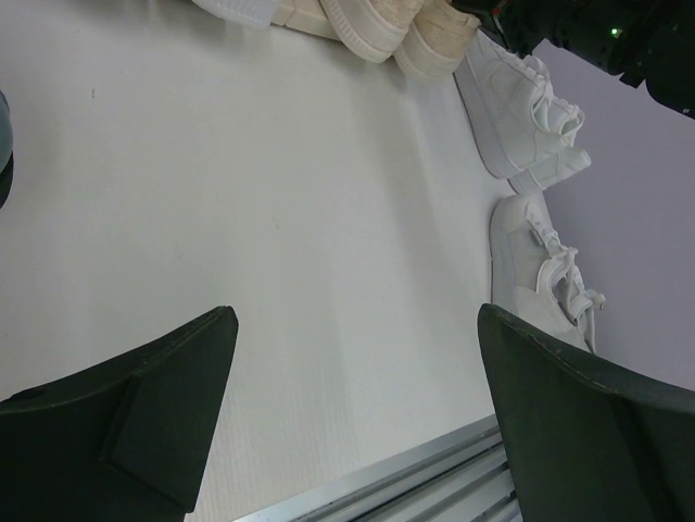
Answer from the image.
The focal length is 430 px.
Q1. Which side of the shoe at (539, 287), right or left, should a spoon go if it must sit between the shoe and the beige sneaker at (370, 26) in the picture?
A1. left

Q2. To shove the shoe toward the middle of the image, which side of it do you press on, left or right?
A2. right

